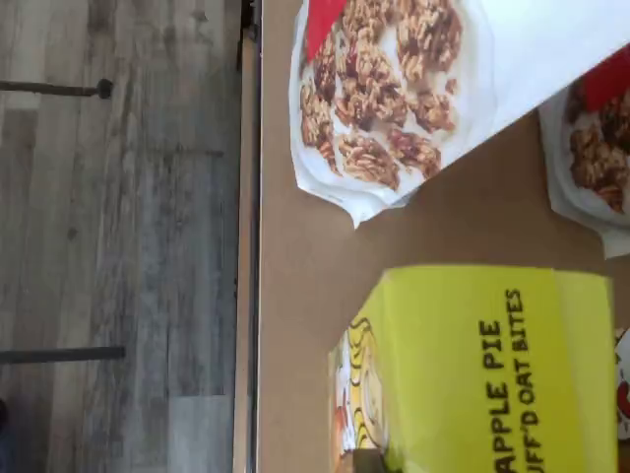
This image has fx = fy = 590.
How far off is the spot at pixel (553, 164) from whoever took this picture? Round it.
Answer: Looking through the camera, the spot at pixel (553, 164) is about 12 inches away.
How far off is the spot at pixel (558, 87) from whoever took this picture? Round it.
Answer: Looking through the camera, the spot at pixel (558, 87) is about 6 inches away.
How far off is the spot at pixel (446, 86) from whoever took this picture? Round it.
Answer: Looking through the camera, the spot at pixel (446, 86) is about 7 inches away.
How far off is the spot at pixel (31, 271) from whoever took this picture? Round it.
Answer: Looking through the camera, the spot at pixel (31, 271) is about 38 inches away.
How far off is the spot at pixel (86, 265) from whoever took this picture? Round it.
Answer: Looking through the camera, the spot at pixel (86, 265) is about 38 inches away.
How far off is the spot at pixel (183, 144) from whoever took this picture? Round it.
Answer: Looking through the camera, the spot at pixel (183, 144) is about 42 inches away.
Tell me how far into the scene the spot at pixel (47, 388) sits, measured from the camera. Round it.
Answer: The estimated depth of the spot at pixel (47, 388) from the camera is 36 inches.
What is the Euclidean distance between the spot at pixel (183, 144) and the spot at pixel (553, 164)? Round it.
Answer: The estimated distance from the spot at pixel (553, 164) to the spot at pixel (183, 144) is 34 inches.
